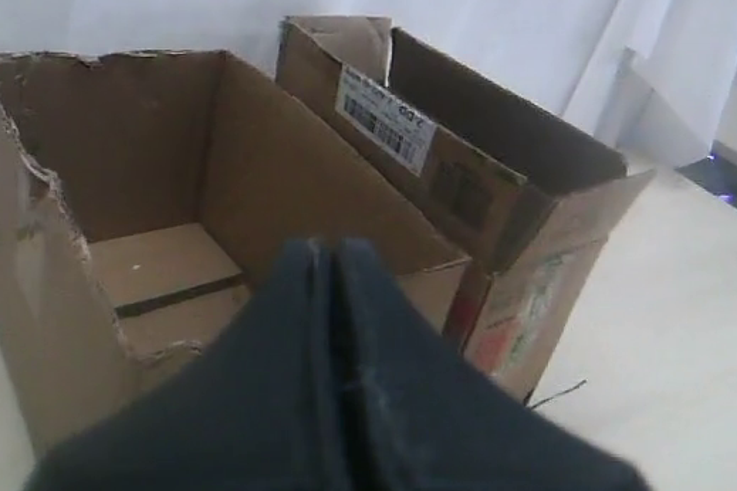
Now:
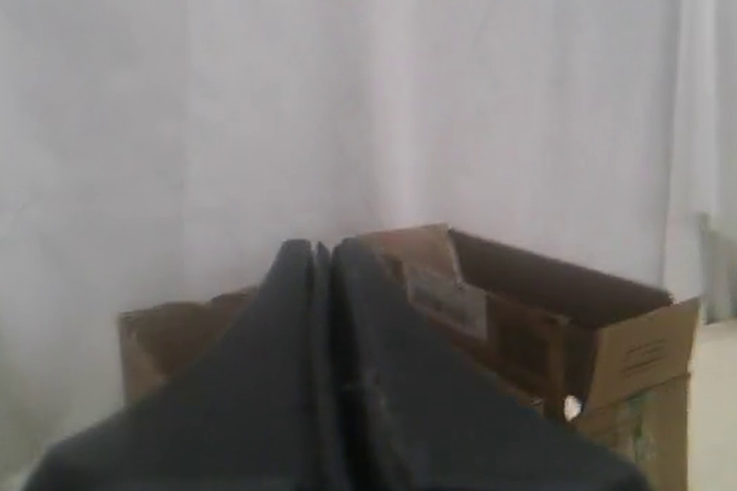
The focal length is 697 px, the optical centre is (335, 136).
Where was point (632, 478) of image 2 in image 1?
on the gripper
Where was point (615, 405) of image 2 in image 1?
[537, 265]
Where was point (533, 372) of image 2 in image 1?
[464, 220]
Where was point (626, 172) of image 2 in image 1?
out of view
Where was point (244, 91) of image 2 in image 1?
out of view
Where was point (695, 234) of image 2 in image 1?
[613, 68]
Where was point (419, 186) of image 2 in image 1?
out of view
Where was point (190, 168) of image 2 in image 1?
out of view
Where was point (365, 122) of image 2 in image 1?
out of view
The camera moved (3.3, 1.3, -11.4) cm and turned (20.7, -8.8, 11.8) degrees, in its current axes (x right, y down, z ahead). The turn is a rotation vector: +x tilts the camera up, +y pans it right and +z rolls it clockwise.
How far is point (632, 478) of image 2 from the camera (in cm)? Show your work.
Match in image 1: it moves with the camera, so can't triangulate
Estimated depth ≈ 5.5 cm
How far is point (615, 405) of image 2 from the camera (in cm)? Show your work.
Match in image 1: (537, 265)
Lens distortion: small
With the camera's turn undone = (537, 265) rotated by (-20.7, 8.8, -11.8) degrees = (756, 506)
Shift in x = 756 - 615 = 141 px
Pixels from centre = 756 - 335 = 421 px
Depth = (focal length · move right - pixels from centre · move ahead) / shift = (697 · 3.3 - 421 · (-11.4)) / 141 = (2300.1 - (-4799.4)) / 141 = 7099.5 / 141 = 50.4 cm
